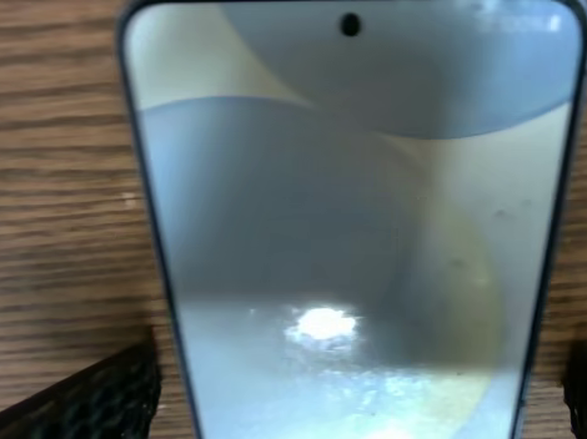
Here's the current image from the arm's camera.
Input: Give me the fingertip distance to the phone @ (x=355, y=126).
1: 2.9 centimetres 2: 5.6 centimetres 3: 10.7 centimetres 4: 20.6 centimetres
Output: 2
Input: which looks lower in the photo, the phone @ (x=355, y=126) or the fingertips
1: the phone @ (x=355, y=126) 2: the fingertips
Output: 2
